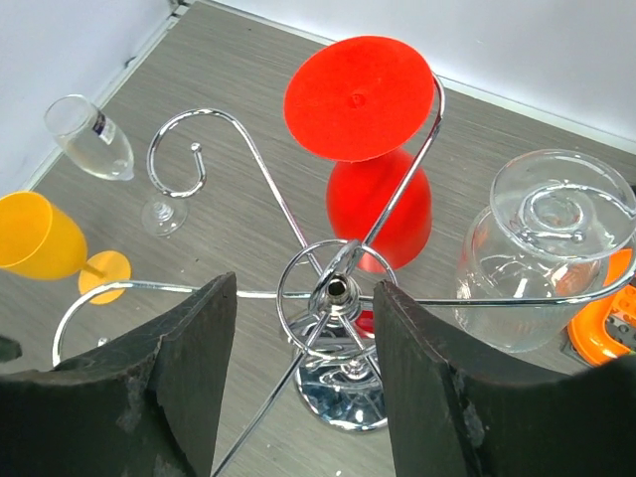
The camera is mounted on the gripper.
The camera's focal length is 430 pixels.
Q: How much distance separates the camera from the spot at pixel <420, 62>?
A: approximately 211 millimeters
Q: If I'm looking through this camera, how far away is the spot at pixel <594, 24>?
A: approximately 476 millimeters
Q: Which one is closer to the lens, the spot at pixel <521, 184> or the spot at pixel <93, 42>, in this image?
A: the spot at pixel <521, 184>
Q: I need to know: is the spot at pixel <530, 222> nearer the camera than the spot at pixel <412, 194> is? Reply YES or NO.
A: YES
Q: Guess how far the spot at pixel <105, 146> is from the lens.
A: approximately 427 millimeters
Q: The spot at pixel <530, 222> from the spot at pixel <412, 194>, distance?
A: approximately 113 millimeters
